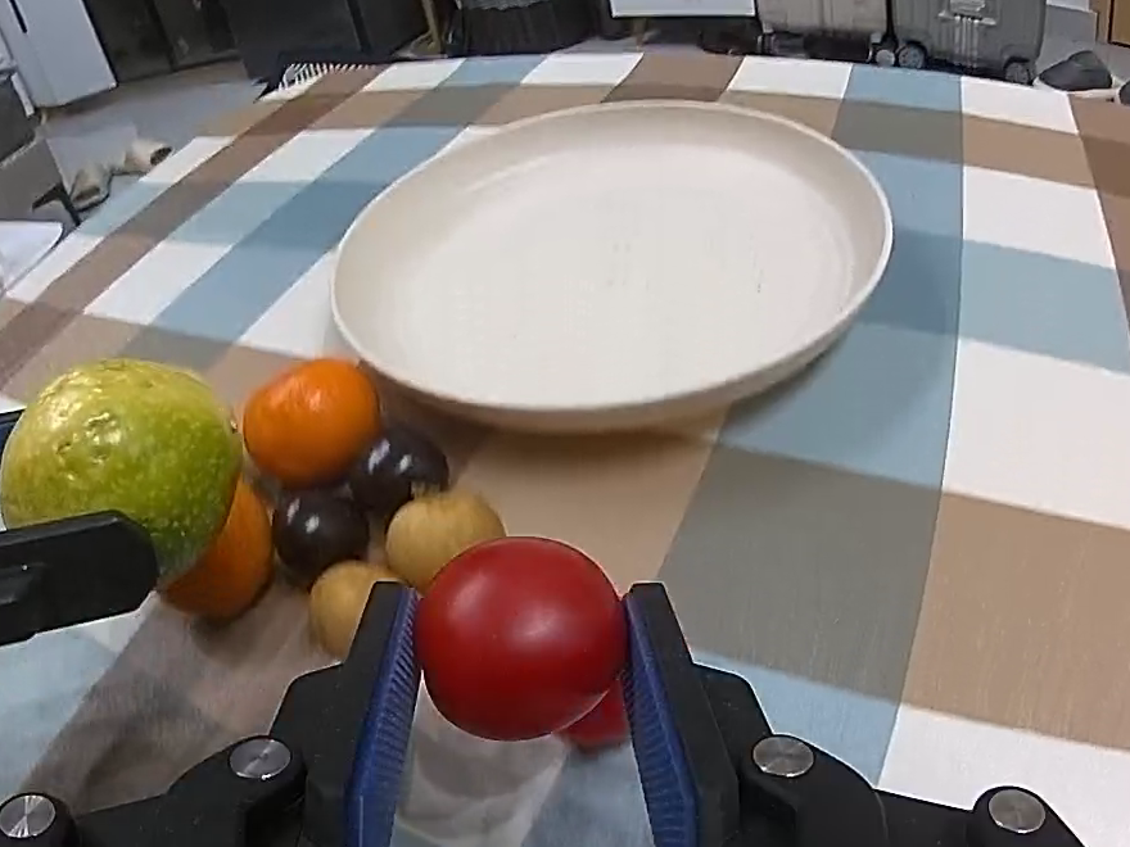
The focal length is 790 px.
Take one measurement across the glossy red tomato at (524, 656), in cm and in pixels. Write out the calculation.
Physical size ~ 3.0 cm
Opposite edges: (503, 539), (539, 736)
Apparent size = sqrt((539 - 503)**2 + (736 - 539)**2) = 200 px
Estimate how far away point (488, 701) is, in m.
0.106
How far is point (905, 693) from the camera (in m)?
0.151
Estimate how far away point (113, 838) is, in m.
0.069
